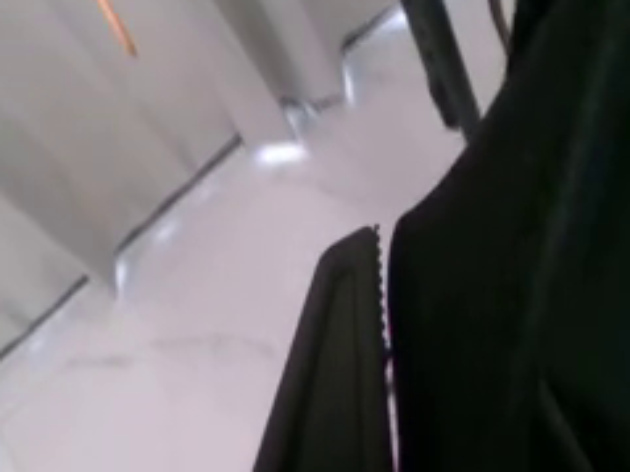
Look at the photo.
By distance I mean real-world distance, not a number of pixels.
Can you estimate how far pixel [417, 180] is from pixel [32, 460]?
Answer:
0.81 metres
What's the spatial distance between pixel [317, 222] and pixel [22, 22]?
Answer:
0.57 metres
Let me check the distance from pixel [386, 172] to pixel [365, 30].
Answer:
0.36 metres
